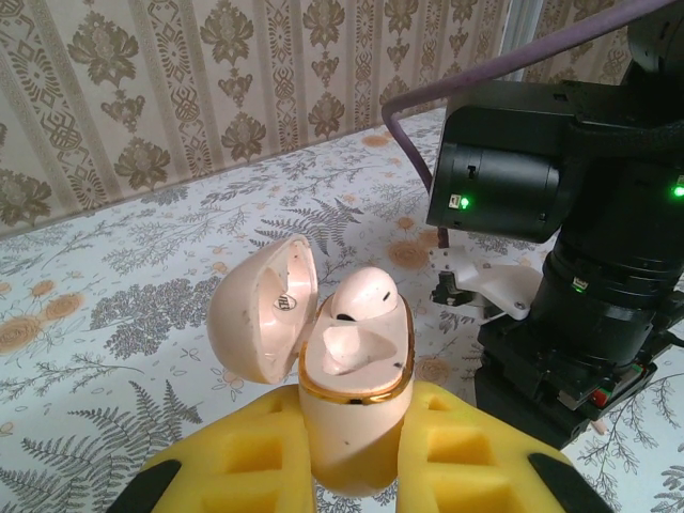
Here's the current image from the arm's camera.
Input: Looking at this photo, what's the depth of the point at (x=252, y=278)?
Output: 7.7 cm from the camera.
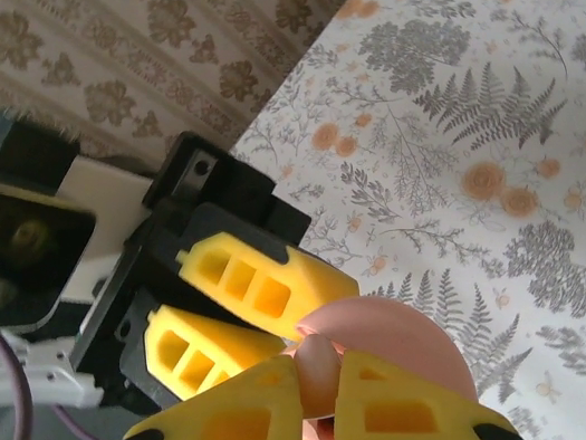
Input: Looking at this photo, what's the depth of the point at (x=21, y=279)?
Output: 12.4 cm from the camera.
